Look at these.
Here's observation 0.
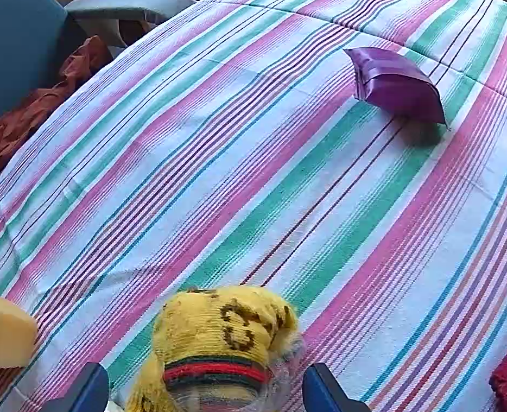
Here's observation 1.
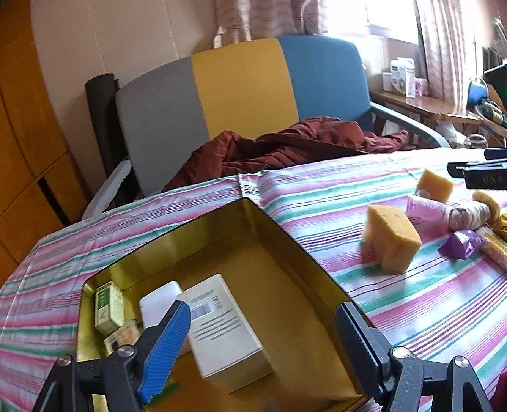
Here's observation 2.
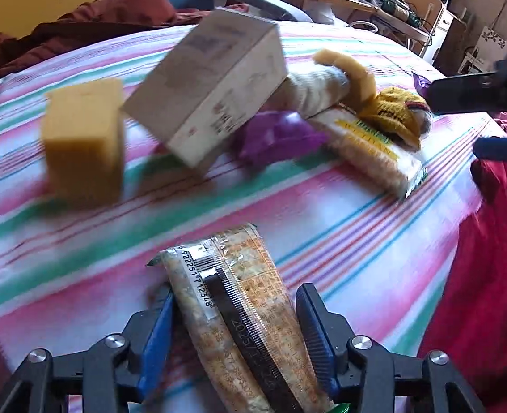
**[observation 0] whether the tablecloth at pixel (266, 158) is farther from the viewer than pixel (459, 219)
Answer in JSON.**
{"estimate": true}

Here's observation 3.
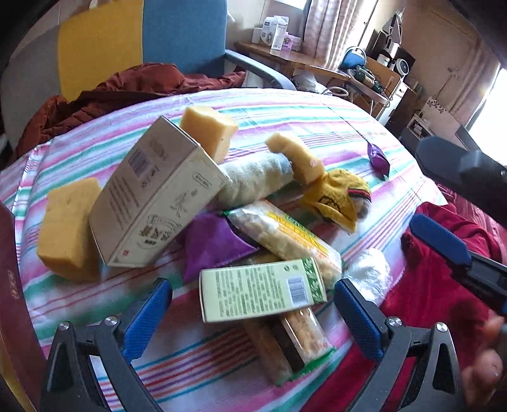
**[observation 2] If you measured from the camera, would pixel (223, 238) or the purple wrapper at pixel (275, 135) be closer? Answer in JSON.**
{"estimate": "pixel (223, 238)"}

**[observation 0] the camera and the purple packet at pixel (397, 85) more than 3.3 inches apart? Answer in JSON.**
{"estimate": true}

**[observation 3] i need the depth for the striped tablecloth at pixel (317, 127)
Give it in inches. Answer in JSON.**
{"estimate_in": 13.0}

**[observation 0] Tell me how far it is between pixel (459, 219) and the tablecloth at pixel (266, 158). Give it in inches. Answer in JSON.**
{"estimate_in": 4.5}

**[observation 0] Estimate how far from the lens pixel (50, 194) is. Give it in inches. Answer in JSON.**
{"estimate_in": 9.7}

